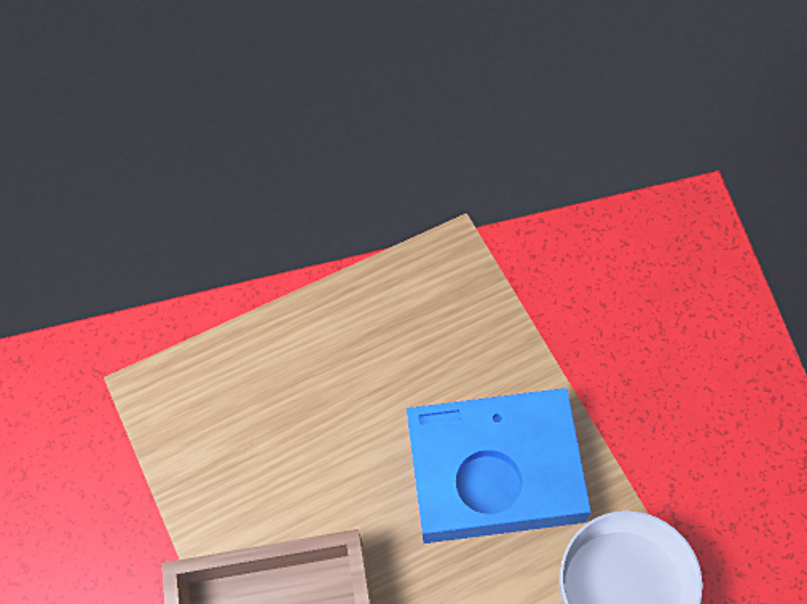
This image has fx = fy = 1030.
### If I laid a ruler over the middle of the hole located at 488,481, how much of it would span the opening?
4 centimeters

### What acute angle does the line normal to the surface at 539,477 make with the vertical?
0°

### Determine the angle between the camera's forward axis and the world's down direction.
26°

